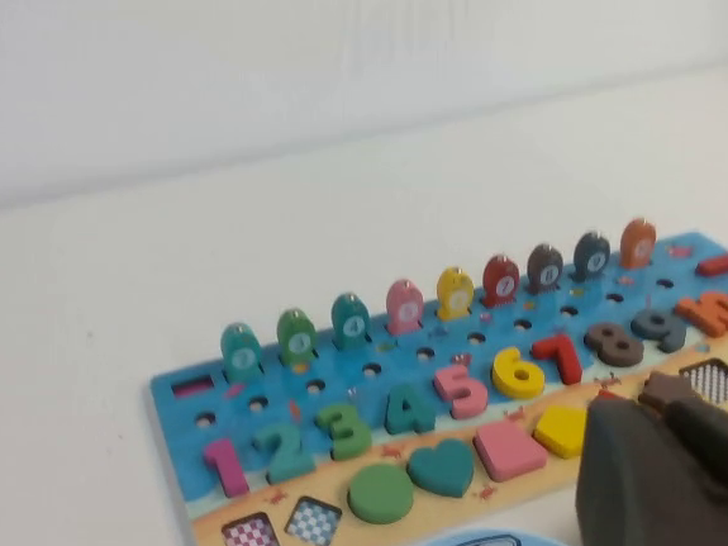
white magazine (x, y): not in the image
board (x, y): [177, 416]
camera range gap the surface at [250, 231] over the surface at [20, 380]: 165 mm
